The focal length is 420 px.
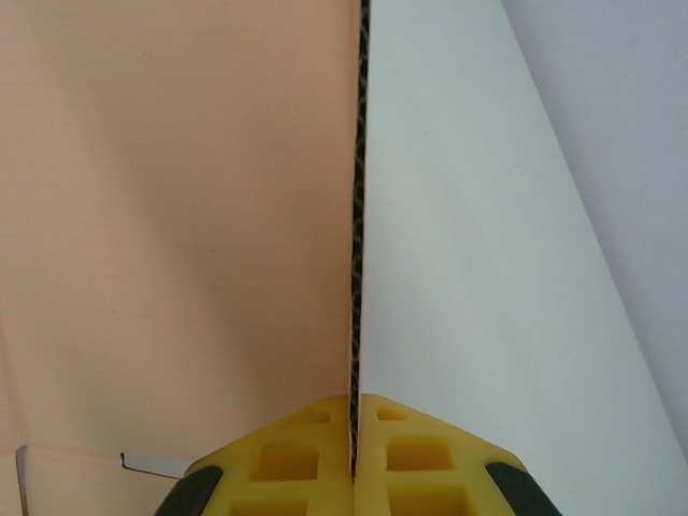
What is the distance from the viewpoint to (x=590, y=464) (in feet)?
1.172

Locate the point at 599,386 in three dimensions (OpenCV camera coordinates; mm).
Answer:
(238, 121, 391)

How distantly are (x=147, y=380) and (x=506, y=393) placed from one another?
9.58 inches

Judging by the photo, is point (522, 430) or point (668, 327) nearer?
point (522, 430)

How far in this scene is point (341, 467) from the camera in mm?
63

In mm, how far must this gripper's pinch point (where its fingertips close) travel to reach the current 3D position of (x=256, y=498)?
38

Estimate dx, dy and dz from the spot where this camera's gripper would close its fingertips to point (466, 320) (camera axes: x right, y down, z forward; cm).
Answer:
(8.0, 0.7, 19.0)

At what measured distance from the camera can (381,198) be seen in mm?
250

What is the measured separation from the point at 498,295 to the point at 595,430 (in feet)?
0.587

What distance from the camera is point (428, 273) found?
26.7cm

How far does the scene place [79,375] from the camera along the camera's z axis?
14.5cm

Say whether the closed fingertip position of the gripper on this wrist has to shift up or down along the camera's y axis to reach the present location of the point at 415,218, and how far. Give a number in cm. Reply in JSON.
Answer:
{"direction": "up", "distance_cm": 6.0}

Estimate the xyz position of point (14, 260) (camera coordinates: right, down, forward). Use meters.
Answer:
(-0.113, 0.001, 0.142)

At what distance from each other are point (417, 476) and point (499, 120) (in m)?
0.359

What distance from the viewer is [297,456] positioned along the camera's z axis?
0.235 ft

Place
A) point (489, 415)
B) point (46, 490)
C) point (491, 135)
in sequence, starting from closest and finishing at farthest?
point (46, 490) < point (489, 415) < point (491, 135)

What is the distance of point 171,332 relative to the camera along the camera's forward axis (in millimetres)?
156

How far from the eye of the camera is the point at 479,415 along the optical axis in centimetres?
27.5

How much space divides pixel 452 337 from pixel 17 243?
8.99 inches

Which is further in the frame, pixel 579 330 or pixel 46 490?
pixel 579 330

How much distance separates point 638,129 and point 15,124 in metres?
0.454

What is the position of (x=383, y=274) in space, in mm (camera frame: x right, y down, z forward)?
(21, 10, 242)

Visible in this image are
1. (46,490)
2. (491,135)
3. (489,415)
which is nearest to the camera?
(46,490)

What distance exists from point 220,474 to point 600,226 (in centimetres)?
47.0

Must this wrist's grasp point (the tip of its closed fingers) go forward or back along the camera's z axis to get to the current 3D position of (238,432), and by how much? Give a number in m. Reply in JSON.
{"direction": "forward", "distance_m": 0.066}

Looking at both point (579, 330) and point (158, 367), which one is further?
point (579, 330)

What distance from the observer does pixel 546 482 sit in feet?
1.018
